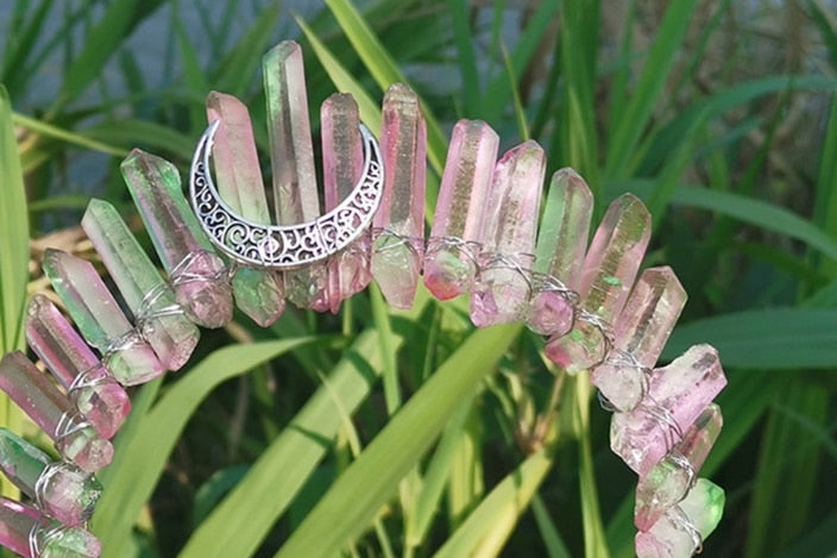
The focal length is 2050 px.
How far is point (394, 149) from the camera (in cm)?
39.4
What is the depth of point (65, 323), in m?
0.40
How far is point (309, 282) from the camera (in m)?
0.41
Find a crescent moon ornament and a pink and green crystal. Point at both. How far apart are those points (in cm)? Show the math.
Crescent moon ornament: pixel (284, 237), depth: about 38.7 cm
Pink and green crystal: pixel (294, 162), depth: about 39.2 cm
Gap across the image: about 1.5 cm
Depth gap = 39.2 - 38.7 = 0.5 cm
Distance = sqrt(gap across the image^2 + depth gap^2) = sqrt(1.5^2 + 0.5^2) = 1.6 cm
